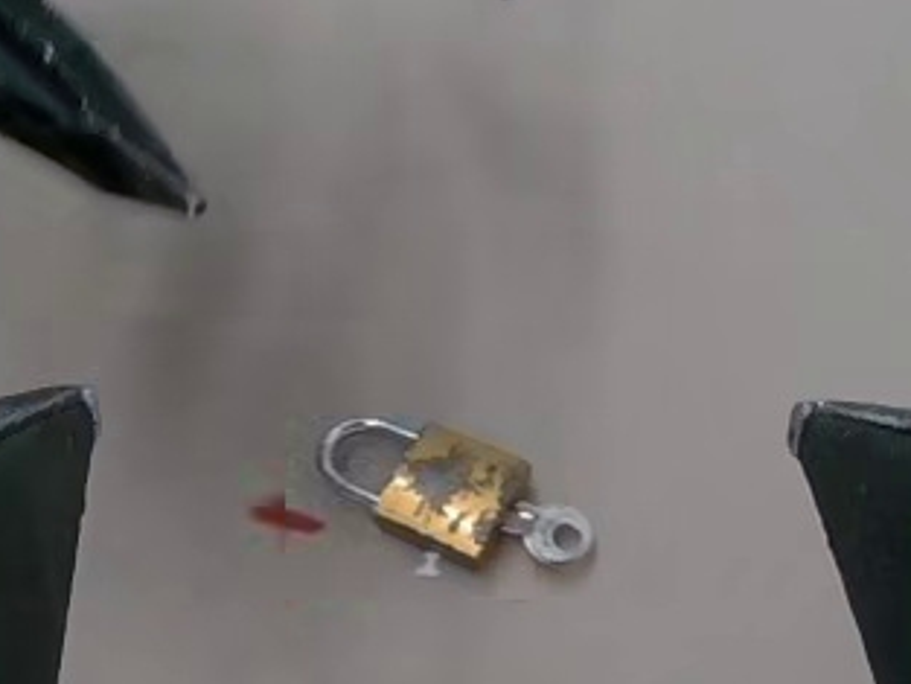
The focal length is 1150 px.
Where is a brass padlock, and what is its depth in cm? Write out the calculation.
Position in the image: (452, 496)
Opposite edges: (323, 438), (589, 549)
Size in pixels = sqrt((589 - 323)^2 + (549 - 438)^2) = 288 px
Real size: about 6.1 cm
Depth = focal length * real size / size in pixels = 1150 * 6.1 / 288 = 24.4 cm
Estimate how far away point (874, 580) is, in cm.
9.2
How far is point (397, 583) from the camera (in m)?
0.23
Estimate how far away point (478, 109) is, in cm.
31.2
